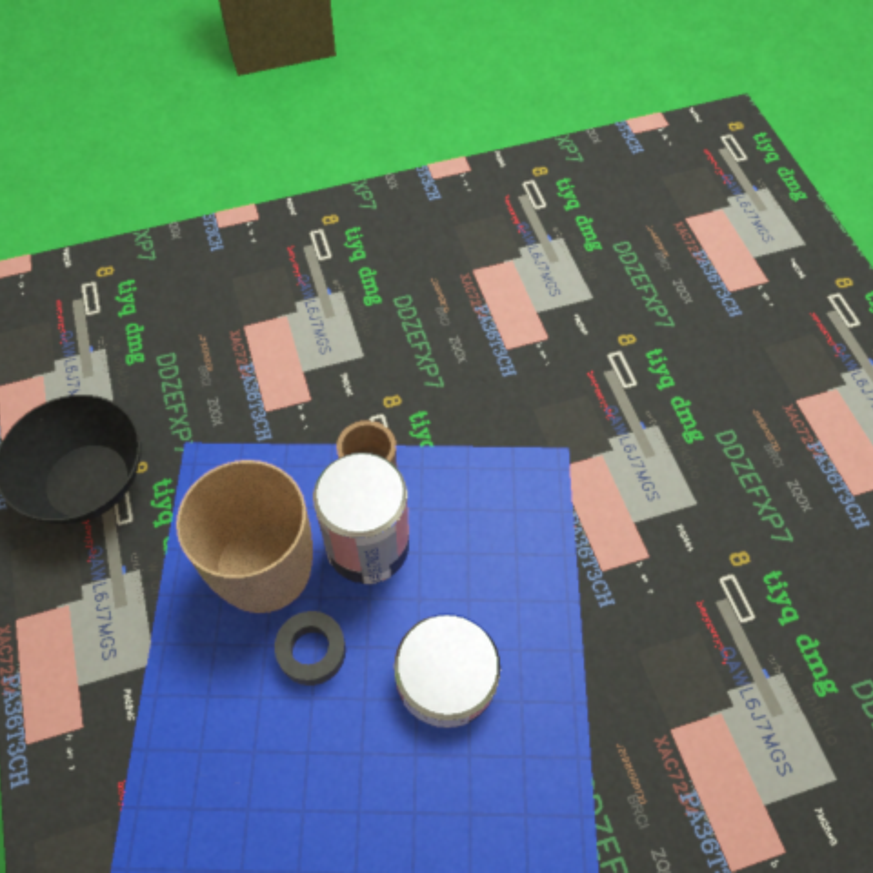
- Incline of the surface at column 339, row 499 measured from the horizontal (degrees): 0
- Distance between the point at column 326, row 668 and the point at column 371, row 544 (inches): 4.4
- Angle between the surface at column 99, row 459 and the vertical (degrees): 90
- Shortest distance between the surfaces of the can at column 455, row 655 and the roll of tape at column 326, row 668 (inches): 1.7
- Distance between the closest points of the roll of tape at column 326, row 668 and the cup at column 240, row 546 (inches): 0.6
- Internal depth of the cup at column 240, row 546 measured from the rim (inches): 4.1
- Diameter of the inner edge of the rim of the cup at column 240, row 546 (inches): 3.8
